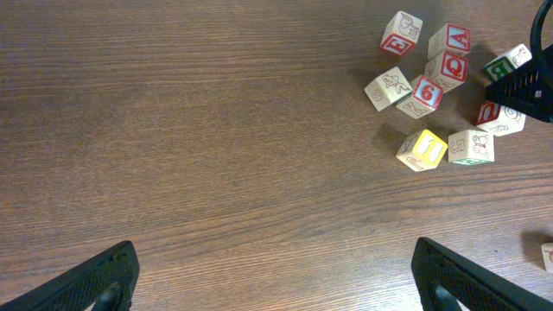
To bring the tool in line with the block at (421,152), nudge it right.
The block at (421,152) is at a depth of 27.9 cm.
